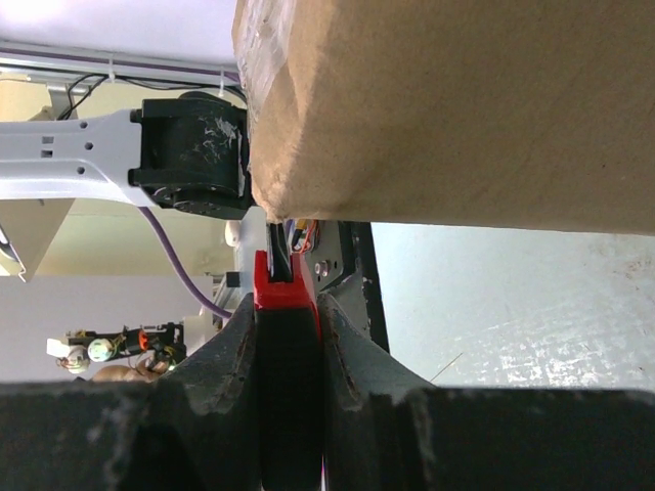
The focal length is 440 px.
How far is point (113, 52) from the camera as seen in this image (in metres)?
0.63

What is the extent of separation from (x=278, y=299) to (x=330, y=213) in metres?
0.03

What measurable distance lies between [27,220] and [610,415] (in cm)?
82.9

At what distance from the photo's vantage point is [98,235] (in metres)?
1.69

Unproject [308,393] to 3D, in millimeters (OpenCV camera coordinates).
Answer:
(-4, 34, 100)

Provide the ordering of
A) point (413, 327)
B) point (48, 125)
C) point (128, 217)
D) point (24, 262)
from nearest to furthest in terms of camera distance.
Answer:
point (413, 327), point (48, 125), point (24, 262), point (128, 217)

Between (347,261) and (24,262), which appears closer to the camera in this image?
(347,261)

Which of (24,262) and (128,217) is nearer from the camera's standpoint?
(24,262)

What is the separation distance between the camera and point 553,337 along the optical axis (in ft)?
0.56

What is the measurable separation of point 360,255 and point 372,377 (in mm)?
247

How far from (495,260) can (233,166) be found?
203 millimetres

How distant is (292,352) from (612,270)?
11.3cm

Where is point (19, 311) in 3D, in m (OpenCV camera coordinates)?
(-1.347, 0.289, 1.817)

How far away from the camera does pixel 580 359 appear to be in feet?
0.52

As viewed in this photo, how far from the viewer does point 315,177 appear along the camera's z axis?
0.291 feet

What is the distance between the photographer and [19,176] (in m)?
0.30

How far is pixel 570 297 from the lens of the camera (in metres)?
0.16

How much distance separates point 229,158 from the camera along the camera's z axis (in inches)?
12.75

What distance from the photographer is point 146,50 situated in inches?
25.01

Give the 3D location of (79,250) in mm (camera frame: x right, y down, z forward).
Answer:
(-1042, 19, 1767)

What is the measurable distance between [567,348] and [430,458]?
0.15 m

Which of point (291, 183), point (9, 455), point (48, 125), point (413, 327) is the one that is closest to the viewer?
point (9, 455)

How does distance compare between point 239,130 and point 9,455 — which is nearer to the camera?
point 9,455
